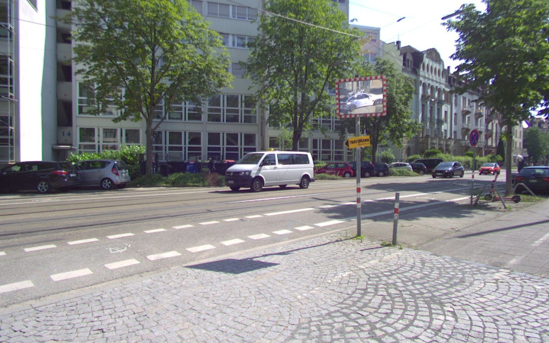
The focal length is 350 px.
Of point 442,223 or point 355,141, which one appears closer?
point 442,223

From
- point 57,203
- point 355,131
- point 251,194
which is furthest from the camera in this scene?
point 355,131

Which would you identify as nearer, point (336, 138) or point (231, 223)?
point (231, 223)

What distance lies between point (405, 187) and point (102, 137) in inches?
961

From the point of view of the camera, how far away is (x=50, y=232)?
742cm

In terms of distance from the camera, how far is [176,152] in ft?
108

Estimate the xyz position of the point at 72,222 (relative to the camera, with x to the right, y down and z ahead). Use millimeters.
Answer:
(-4941, 1223, 8441)

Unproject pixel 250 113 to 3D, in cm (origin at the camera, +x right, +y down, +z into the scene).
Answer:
(-246, -574, 3564)

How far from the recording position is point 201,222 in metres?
8.76

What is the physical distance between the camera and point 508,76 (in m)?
13.1

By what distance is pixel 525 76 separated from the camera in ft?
48.9

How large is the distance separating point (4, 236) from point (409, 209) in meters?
11.2

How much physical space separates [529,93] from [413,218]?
31.6ft

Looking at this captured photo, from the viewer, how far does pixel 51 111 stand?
27884 mm

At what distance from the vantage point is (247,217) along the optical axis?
378 inches

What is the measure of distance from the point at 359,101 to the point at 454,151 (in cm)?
4485

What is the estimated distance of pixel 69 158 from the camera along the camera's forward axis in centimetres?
2678

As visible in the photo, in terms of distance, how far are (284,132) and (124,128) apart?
51.7ft

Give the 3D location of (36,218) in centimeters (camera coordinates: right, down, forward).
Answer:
(-624, 121, 903)

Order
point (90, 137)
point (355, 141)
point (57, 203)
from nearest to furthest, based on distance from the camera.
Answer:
point (57, 203) → point (90, 137) → point (355, 141)

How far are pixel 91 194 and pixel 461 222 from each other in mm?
15434

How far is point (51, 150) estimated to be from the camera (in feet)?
91.1

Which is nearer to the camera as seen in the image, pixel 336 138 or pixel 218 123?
pixel 218 123
